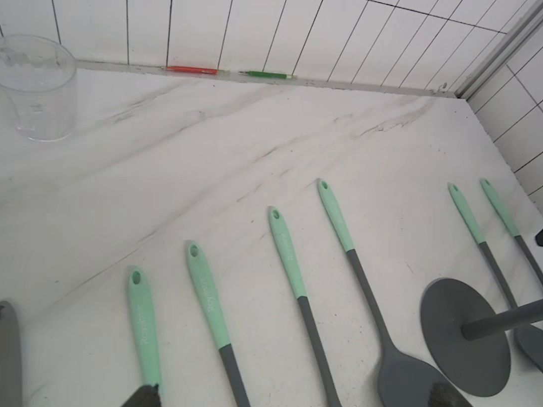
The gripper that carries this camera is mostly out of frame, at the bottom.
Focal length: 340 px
Along the tool axis, the mint handle at (x=202, y=280) sits beyond the tool tip by 21 cm.
The lateral correction needed for the mint handle at (x=202, y=280) is to the left.
